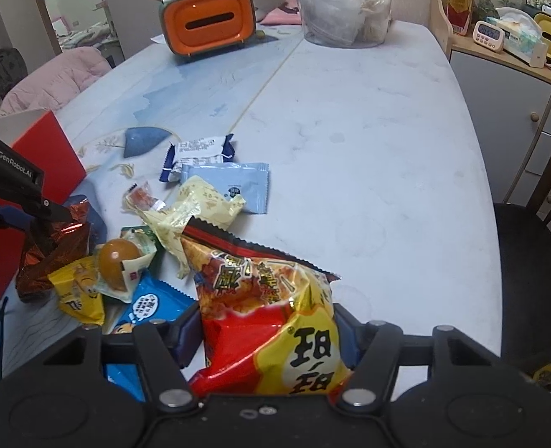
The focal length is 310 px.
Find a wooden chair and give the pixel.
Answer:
(540, 271)

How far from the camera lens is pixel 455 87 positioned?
426 millimetres

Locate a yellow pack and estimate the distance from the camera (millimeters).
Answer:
[78,290], 210 millimeters

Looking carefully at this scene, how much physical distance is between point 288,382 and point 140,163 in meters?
0.333

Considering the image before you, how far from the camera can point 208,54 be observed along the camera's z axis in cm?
59.9

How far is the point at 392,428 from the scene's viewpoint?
0.148 ft

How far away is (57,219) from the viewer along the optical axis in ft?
0.703

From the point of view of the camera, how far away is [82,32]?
2930mm

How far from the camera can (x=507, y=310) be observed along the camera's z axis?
477mm

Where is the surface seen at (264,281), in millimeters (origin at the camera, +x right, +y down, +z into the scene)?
(-5, 23, 125)

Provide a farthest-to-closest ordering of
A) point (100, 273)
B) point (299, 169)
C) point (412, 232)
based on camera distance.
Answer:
1. point (299, 169)
2. point (412, 232)
3. point (100, 273)

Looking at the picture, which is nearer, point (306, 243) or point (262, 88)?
point (306, 243)

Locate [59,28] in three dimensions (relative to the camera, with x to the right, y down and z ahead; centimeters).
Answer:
(-320.4, -299.5, 312.5)

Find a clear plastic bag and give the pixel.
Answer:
(342,5)

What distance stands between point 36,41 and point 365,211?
2380 millimetres

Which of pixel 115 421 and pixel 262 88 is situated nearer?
pixel 115 421

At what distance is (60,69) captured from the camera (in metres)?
0.878

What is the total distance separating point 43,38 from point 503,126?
2.546 meters

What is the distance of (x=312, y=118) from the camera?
0.379 metres

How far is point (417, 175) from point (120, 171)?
0.344 m

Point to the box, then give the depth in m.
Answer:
(45, 151), 0.285 m
